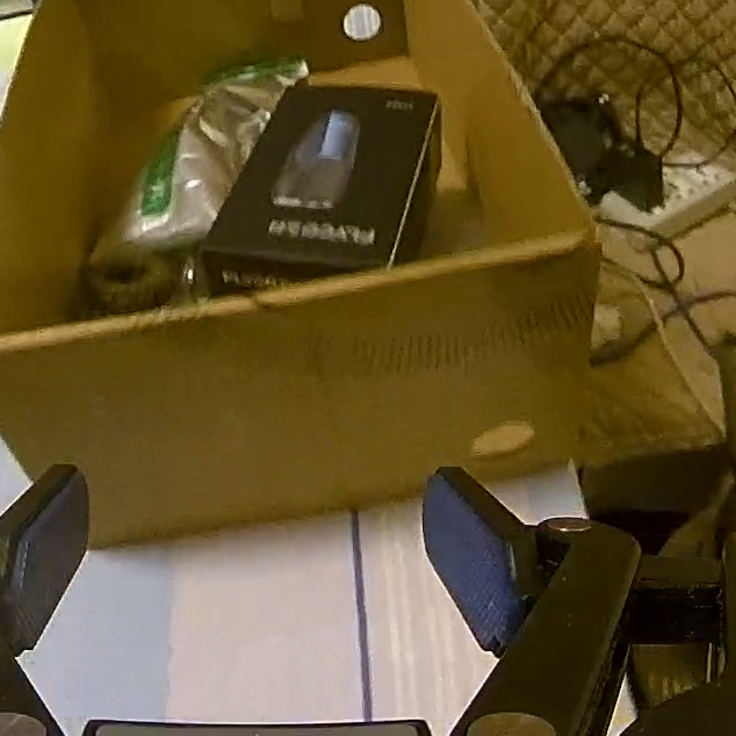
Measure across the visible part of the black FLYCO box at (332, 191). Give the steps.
Actual span ≈ 8.6 cm
Edge pixels: (233, 186), (430, 196)
Span in the image = √((430 - 233)² + (196 - 186)²) = 197 px
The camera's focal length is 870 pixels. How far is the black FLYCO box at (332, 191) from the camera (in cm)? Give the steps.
Distance from the camera = focal length · actual span / span in the image = 870 · 8.6 / 197 = 38.0 cm
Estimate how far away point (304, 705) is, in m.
0.29
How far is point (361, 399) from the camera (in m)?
0.29
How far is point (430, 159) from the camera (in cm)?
38.7
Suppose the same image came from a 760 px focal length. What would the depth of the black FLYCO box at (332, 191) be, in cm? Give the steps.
Distance from the camera = focal length · actual span / span in the image = 760 · 8.6 / 197 = 33.2 cm
